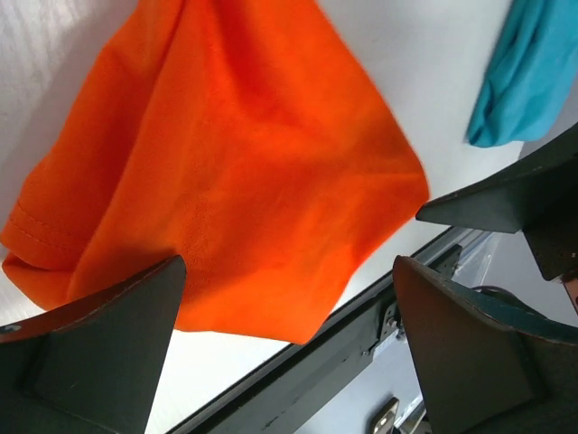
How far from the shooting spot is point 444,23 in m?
0.287

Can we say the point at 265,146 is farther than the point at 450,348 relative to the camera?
Yes

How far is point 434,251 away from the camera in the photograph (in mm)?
500

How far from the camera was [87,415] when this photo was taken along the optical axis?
82 mm

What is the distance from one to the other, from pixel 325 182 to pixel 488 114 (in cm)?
28.7

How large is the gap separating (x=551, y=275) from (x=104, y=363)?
0.252m

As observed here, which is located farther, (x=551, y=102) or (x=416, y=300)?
(x=551, y=102)

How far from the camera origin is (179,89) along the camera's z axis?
0.128m

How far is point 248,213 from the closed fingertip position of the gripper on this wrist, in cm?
4.9

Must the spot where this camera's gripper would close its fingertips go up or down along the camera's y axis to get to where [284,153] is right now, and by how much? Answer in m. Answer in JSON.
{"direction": "up", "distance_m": 0.056}

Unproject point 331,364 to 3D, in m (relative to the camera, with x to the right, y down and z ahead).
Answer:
(0.060, 0.166, 0.427)

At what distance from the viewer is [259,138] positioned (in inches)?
6.89

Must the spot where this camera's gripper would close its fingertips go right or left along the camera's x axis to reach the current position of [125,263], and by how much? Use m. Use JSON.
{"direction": "left", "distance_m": 0.059}

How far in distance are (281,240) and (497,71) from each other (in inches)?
12.59

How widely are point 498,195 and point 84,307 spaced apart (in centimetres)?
21.3

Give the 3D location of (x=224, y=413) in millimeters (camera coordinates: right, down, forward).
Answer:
(-53, 173, 329)

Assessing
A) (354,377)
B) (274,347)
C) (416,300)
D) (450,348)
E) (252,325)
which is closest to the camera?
(450,348)

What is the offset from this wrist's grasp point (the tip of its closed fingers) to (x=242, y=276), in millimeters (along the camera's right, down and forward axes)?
(-21, 11, 52)

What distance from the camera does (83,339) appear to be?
3.15 inches

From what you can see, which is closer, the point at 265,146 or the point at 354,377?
the point at 265,146

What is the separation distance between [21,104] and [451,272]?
0.568 m

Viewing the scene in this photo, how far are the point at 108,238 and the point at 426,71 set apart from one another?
0.287 metres

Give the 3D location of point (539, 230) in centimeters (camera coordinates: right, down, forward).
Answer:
(16.5, 0.2, 22.1)

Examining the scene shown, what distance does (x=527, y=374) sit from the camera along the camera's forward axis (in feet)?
0.211

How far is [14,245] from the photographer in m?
0.134

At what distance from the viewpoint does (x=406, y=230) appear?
1.343ft

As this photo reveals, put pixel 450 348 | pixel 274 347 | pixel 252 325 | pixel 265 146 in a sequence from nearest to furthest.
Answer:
pixel 450 348 → pixel 265 146 → pixel 252 325 → pixel 274 347
